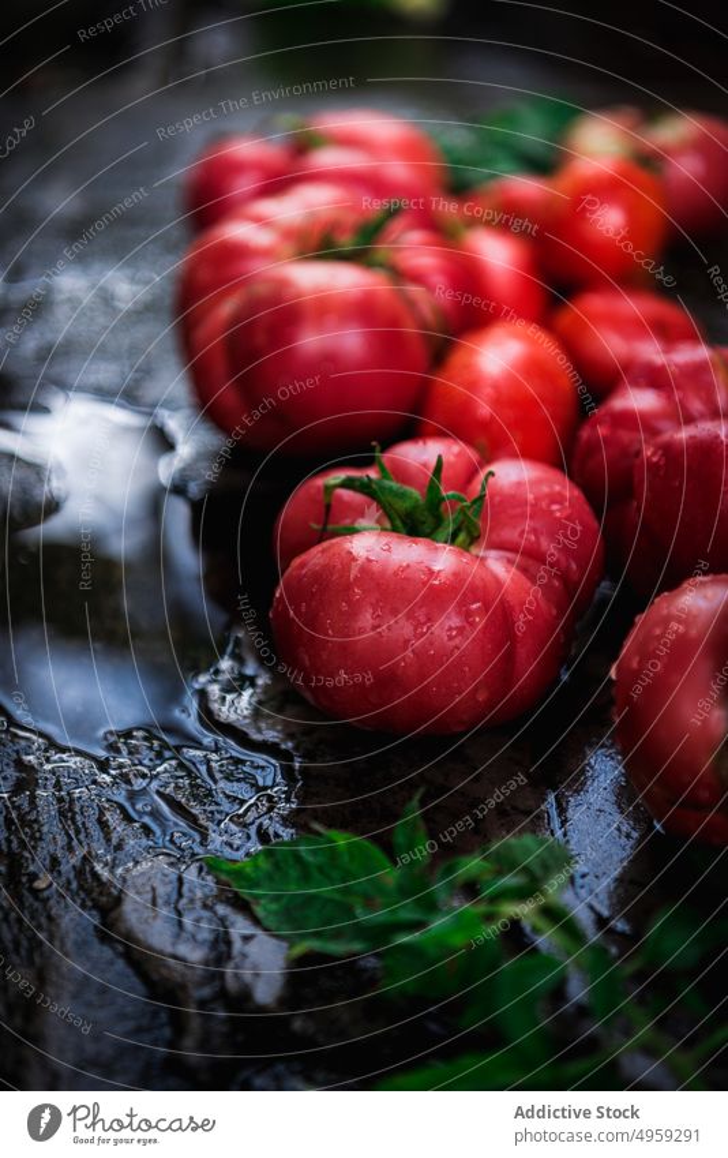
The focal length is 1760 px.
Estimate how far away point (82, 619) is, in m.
0.549
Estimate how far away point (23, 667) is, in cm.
53.1
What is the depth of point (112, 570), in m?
0.570
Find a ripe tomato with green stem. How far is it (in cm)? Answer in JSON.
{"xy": [432, 589], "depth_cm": 48.2}
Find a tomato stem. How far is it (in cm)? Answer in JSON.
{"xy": [412, 506], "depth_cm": 49.8}
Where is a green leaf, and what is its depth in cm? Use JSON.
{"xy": [318, 891], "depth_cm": 44.1}
